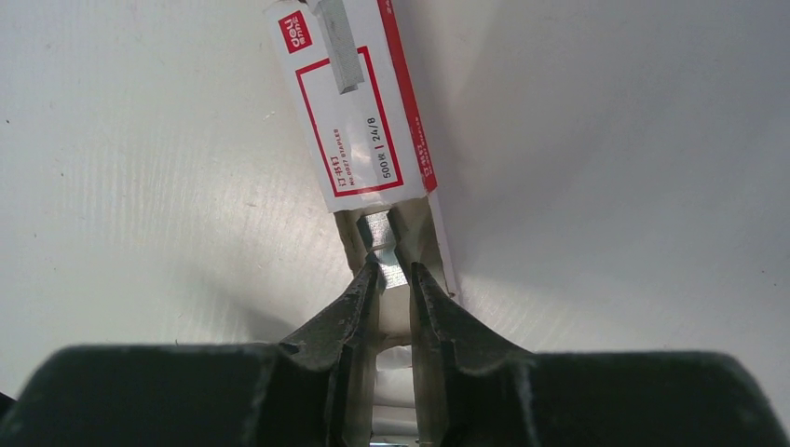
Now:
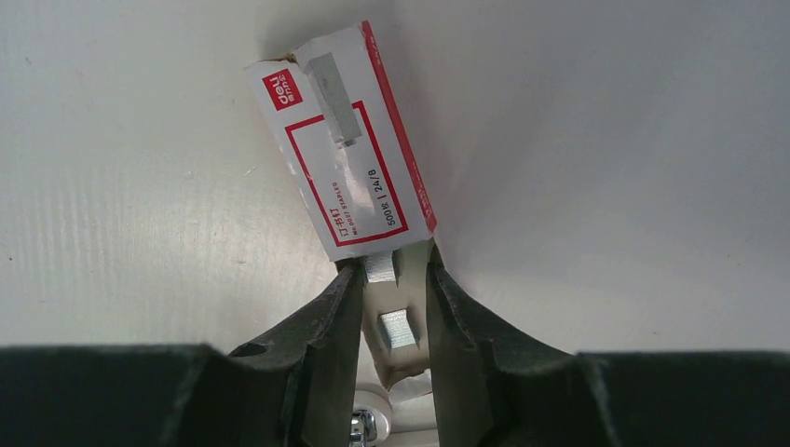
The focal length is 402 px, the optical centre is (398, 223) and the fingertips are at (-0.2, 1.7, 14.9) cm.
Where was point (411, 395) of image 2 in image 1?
[397, 365]
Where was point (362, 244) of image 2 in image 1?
[358, 196]
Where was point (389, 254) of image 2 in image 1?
[385, 210]
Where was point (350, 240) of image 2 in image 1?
[347, 191]
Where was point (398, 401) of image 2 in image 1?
[385, 369]
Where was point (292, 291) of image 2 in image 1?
[294, 240]
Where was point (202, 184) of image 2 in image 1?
[225, 124]
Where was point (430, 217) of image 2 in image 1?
[429, 177]
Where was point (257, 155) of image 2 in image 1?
[275, 100]
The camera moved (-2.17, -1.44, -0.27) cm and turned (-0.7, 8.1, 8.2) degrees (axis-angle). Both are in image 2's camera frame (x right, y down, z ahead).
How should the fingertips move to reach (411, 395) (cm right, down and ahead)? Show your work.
Match in image 1: (397, 365)
Lens distortion: small
Corrected for the turn = (397, 365) rotated by (0.7, -8.1, -8.2) degrees = (360, 363)
Disparity in x = 360 - 411 = -51 px
Pixels from centre = 360 - 398 = -38 px
Depth = (focal length * move right - pixels from centre * move ahead) / disparity = (402 * (-2.17) - (-38) * (-0.27)) / (-51) = (-872.34 - 10.26) / (-51) = -882.6 / (-51) = 17.3 cm
Right of the camera = (x - centre x) * depth / focal length = (411 - 398) * 17.3 / 402 = 0.6 cm
Down from the camera = (y - centre y) * depth / focal length = (395 - 223) * 17.3 / 402 = 7.4 cm
From the fingertips = (right, down, depth) - fingertips = (0.6, 7.4, 17.3) - (-0.2, 1.7, 14.9) = (0.8, 5.7, 2.4) cm
Between the fingers? no
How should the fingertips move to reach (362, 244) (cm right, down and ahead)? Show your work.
Match in image 1: (358, 196)
Lens distortion: small
Corrected for the turn = (358, 196) rotated by (0.7, -8.1, -8.2) degrees = (296, 201)
Disparity in x = 296 - 362 = -66 px
Pixels from centre = 296 - 398 = -102 px
Depth = (focal length * move right - pixels from centre * move ahead) / disparity = (402 * (-2.17) - (-102) * (-0.27)) / (-66) = (-872.34 - 27.54) / (-66) = -899.88 / (-66) = 13.6 cm
Right of the camera = (x - centre x) * depth / focal length = (362 - 398) * 13.6 / 402 = -1.2 cm
Down from the camera = (y - centre y) * depth / focal length = (244 - 223) * 13.6 / 402 = 0.7 cm
From the fingertips = (right, down, depth) - fingertips = (-1.2, 0.7, 13.6) - (-0.2, 1.7, 14.9) = (-1.0, -1.0, -1.3) cm
Between the fingers? maybe
